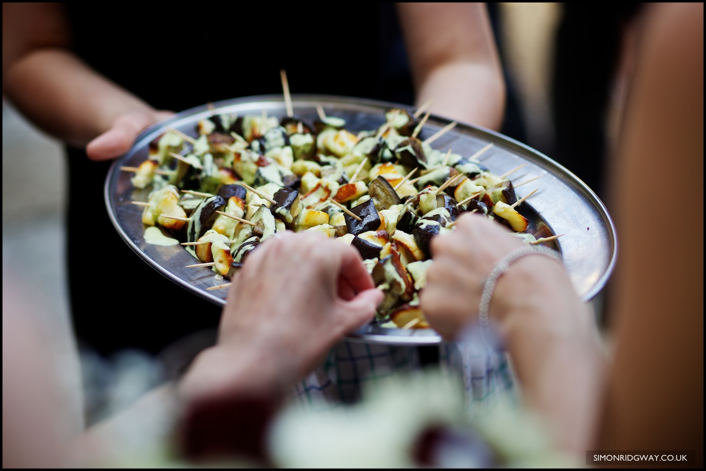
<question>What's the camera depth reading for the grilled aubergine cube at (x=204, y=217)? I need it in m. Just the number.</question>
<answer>0.535</answer>
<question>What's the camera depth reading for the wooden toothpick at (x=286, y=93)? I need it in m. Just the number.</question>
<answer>0.674</answer>
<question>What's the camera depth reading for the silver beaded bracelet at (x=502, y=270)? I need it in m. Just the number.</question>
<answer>0.361</answer>
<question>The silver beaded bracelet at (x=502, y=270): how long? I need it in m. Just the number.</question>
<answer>0.050</answer>
